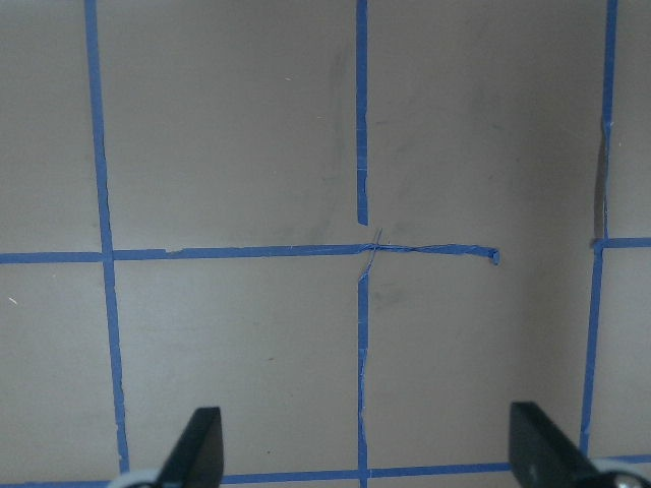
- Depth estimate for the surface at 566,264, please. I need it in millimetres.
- I'd estimate 471 mm.
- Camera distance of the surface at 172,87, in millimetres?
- The depth is 427 mm.
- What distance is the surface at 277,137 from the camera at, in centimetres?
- About 43.8 cm from the camera.
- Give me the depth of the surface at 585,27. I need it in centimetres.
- Estimated at 43.6 cm.
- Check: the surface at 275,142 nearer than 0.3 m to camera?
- no
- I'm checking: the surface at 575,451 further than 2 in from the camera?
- yes
